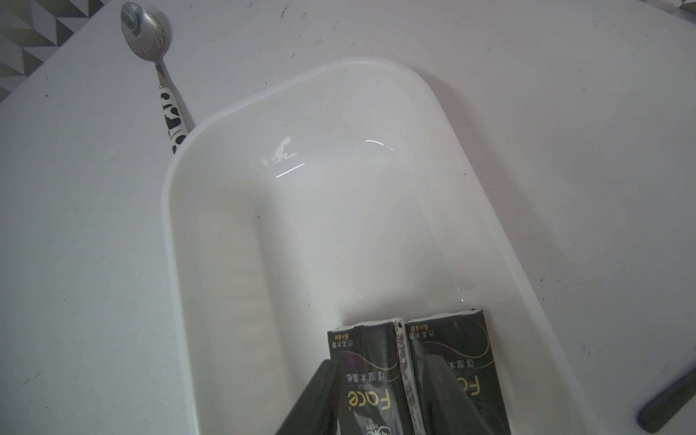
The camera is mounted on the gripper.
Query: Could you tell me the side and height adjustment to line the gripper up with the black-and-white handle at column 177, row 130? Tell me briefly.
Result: Roughly 17.9 centimeters to the left and 5.9 centimeters up.
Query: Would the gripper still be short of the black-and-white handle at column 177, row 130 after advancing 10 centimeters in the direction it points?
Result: yes
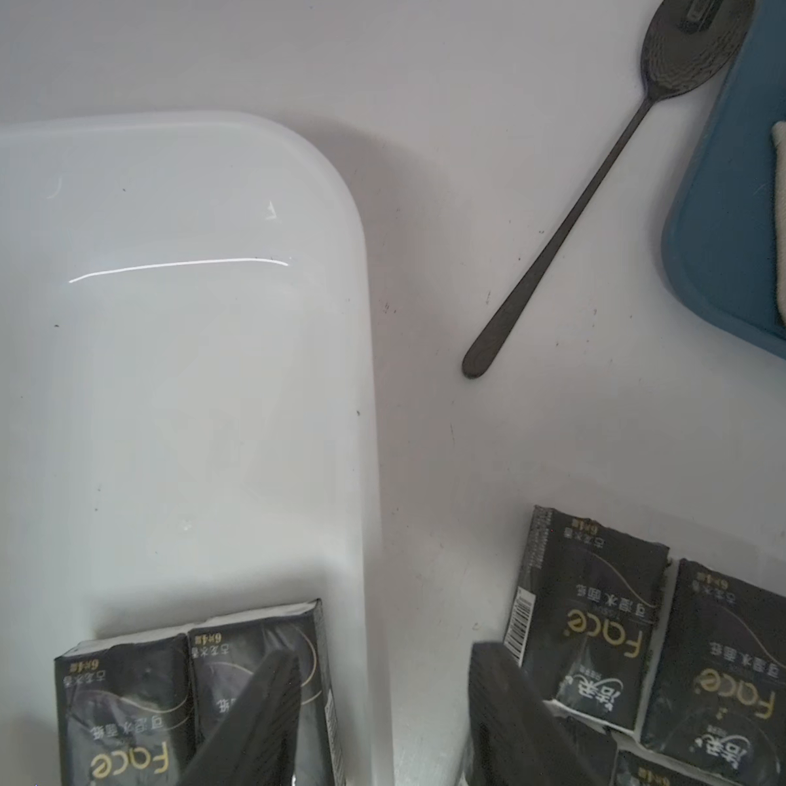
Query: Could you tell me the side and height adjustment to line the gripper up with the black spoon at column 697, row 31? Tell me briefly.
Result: Roughly 15.6 centimeters to the right and 14.1 centimeters up.
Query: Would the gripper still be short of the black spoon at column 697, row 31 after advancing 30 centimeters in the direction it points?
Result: no
